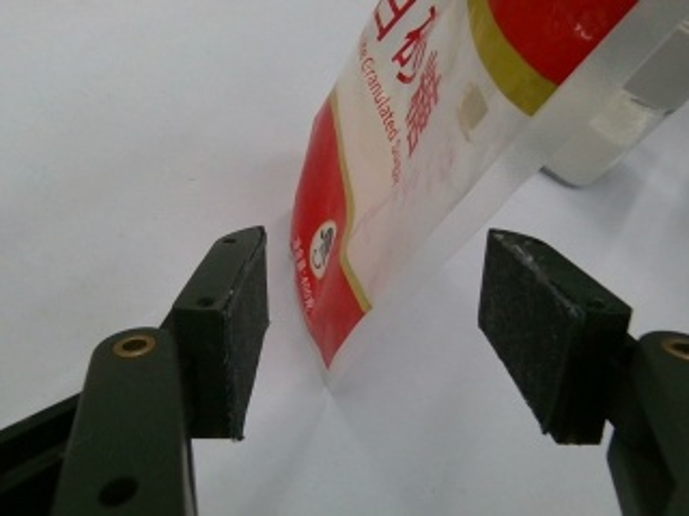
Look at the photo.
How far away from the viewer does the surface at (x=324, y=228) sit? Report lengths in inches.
The depth is 6.7 in.

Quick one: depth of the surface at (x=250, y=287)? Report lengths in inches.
Looks like 3.6 in.

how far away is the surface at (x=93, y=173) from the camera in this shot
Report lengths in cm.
That's 20.7 cm.

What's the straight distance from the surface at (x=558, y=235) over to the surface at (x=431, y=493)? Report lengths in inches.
Approximately 6.6 in.

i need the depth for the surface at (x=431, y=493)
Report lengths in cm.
Around 17.6 cm.

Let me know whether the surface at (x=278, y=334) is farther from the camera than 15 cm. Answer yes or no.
Yes.

